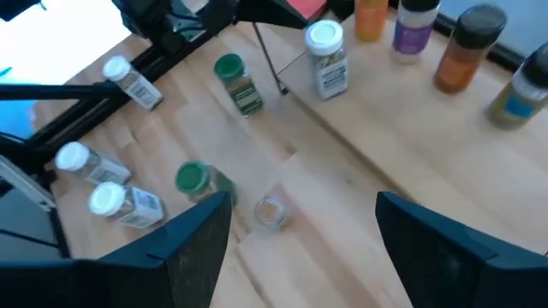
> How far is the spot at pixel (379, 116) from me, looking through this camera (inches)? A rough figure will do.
~15 inches.
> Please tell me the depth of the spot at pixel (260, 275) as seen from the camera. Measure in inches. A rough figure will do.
~15 inches.
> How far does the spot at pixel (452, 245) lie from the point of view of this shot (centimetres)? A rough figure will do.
~7 centimetres.
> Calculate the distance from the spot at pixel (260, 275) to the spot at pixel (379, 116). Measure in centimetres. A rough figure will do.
~28 centimetres.
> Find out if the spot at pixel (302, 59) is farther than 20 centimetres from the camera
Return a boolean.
True
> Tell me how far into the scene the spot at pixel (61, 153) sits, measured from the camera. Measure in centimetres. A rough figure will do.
~42 centimetres.
